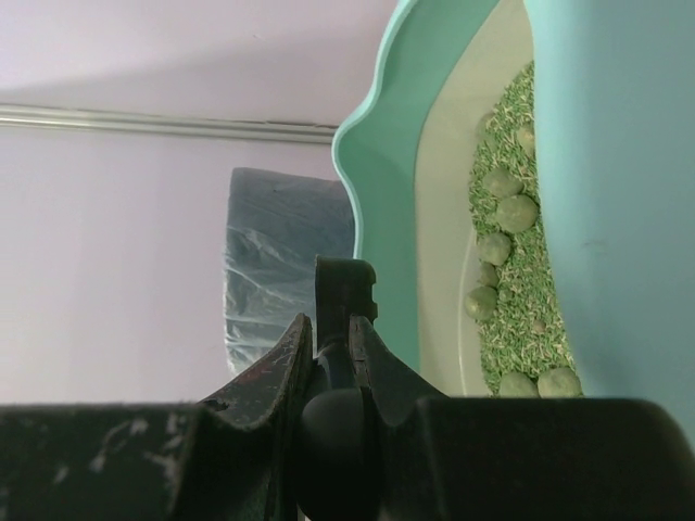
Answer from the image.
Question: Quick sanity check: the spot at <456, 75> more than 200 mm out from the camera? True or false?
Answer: True.

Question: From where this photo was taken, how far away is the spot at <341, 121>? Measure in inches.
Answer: 36.2 in.

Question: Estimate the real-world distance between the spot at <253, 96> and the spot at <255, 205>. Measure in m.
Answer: 0.481 m.

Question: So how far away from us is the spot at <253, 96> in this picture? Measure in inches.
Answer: 32.3 in.

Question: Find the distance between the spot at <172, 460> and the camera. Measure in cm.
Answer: 3.1 cm.

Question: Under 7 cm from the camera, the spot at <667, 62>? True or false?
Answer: False.

